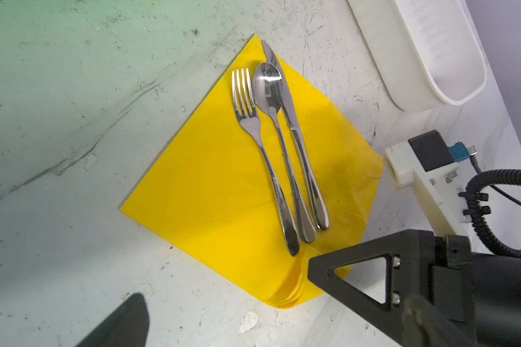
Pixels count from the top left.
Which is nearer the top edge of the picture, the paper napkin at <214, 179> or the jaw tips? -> the paper napkin at <214, 179>
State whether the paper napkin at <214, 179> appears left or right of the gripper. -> left
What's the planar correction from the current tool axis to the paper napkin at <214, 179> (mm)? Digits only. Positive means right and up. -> (-51, -42)
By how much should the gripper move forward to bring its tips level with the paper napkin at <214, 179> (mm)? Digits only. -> 143
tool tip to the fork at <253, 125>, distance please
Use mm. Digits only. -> 191
